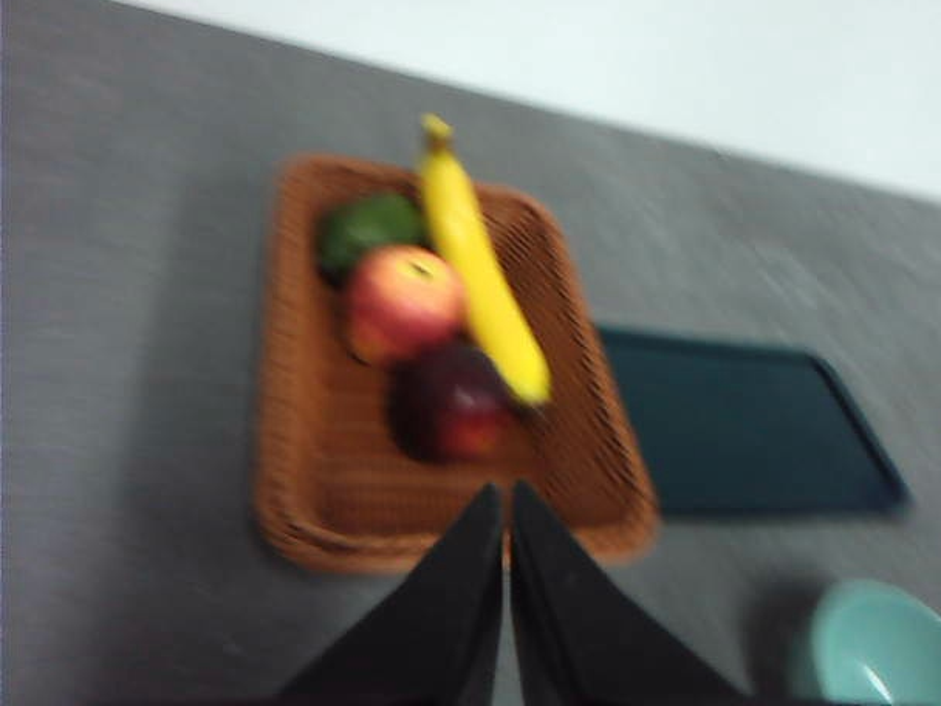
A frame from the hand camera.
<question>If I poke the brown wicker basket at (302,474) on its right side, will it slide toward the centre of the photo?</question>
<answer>No</answer>
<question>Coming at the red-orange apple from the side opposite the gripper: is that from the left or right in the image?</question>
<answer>Left</answer>
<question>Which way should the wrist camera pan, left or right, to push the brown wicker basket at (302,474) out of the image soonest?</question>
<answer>Right</answer>
